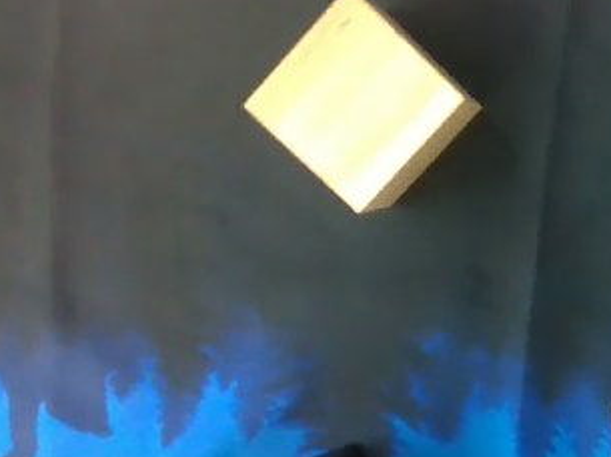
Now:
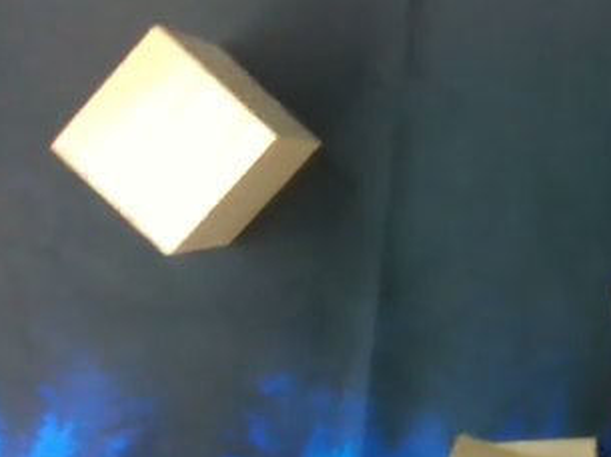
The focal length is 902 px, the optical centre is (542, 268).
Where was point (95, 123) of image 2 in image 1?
[287, 83]
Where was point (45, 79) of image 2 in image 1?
[211, 43]
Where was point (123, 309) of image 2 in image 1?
[287, 270]
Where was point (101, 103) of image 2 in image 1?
[293, 65]
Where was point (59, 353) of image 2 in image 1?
[224, 313]
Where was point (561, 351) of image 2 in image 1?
out of view
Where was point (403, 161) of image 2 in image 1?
[563, 123]
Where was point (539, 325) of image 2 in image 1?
out of view
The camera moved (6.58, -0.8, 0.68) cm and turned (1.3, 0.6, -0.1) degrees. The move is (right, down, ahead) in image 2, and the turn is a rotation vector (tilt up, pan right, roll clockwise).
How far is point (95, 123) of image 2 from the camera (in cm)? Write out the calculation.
Match in image 1: (287, 83)
Lens distortion: small
Corrected for the turn = (287, 83) rotated by (-1.3, -0.6, 0.1) degrees = (278, 103)
Shift in x = 278 − 95 = 183 px
Pixels from centre = 278 − 542 = -264 px
Depth = (focal length × move right − pixels from centre × move ahead) / shift = (902 × 6.58 − (-264) × 0.68) / 183 = (5935.16 − (-179.52)) / 183 = 6114.68 / 183 = 33.4 cm
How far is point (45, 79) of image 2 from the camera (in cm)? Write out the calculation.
Match in image 1: (211, 43)
Lens distortion: small
Corrected for the turn = (211, 43) rotated by (-1.3, -0.6, 0.1) degrees = (202, 63)
Shift in x = 202 − 45 = 157 px
Pixels from centre = 202 − 542 = -340 px
Depth = (focal length × move right − pixels from centre × move ahead) / shift = (902 × 6.58 − (-340) × 0.68) / 157 = (5935.16 − (-231.2)) / 157 = 6166.36 / 157 = 39.3 cm
